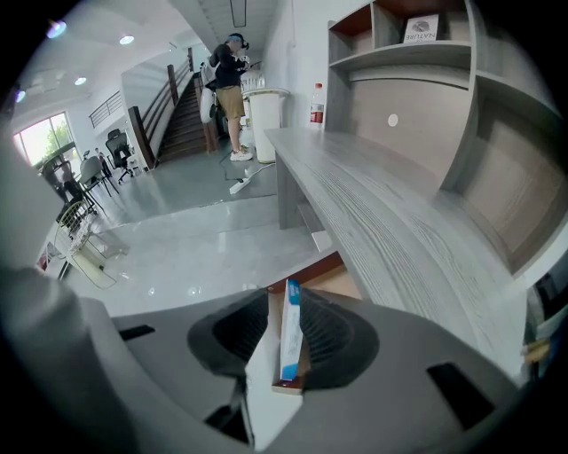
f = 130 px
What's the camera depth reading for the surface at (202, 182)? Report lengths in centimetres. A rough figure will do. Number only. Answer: 116
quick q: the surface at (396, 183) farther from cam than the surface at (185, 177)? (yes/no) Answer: No
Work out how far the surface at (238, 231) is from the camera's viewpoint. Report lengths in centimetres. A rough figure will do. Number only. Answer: 107
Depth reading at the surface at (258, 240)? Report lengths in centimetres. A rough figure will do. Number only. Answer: 102
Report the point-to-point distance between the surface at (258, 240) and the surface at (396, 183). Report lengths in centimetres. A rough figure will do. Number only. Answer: 94
